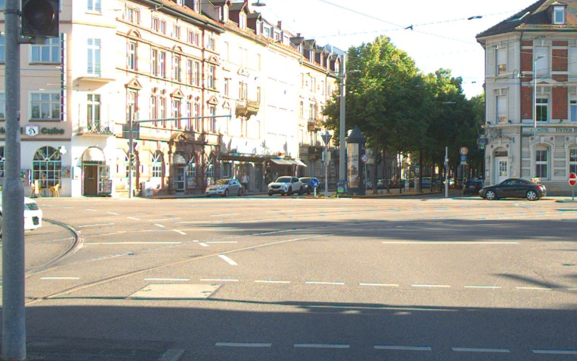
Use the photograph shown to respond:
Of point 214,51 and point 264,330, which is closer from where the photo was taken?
point 264,330

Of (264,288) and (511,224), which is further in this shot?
(511,224)

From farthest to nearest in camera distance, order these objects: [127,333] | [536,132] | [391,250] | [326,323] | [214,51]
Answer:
[214,51] > [536,132] > [391,250] > [326,323] > [127,333]

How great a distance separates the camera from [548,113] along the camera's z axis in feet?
186

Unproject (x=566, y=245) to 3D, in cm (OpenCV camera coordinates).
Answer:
(567, 126, 1627)

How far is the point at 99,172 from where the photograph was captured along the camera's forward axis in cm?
5987

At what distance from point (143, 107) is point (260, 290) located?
55518 millimetres

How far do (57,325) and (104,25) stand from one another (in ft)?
177

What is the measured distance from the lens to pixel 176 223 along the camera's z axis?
22.9 metres

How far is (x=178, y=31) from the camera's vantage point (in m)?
69.9

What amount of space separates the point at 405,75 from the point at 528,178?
23639 millimetres

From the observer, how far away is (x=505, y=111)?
57.8 meters

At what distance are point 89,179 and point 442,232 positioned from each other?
150 ft

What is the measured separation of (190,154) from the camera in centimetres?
7173

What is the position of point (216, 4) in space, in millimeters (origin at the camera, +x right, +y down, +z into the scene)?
(-6851, -16004, 78251)

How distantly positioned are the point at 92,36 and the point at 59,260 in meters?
48.2

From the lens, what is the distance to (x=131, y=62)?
6266cm

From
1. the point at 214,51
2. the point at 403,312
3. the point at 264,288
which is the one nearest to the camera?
the point at 403,312

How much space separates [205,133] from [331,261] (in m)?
61.6

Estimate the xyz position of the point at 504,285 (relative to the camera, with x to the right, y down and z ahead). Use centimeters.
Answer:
(288, 134, 1070)

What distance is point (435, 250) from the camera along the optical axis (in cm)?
1538

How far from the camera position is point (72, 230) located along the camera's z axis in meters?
20.1

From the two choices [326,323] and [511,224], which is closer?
[326,323]
